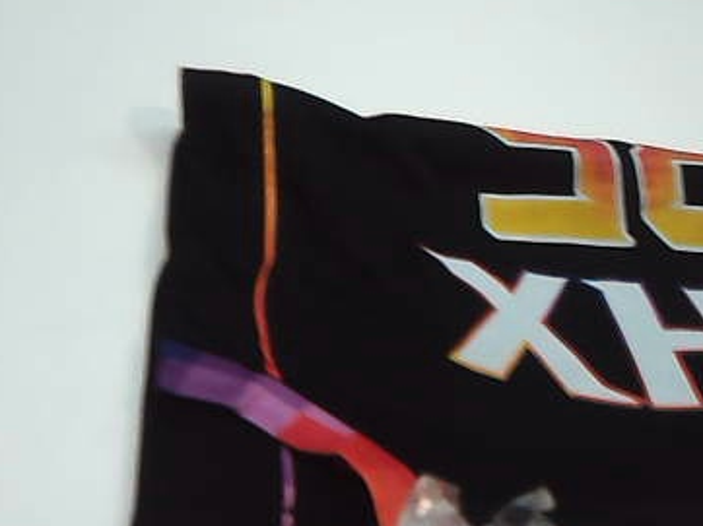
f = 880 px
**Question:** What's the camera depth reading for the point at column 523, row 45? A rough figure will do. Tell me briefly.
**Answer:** Somewhere near 21 inches.

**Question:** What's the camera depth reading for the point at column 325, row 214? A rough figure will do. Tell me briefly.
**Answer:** Somewhere near 15 inches.

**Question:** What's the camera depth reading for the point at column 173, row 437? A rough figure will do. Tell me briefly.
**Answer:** Somewhere near 11 inches.

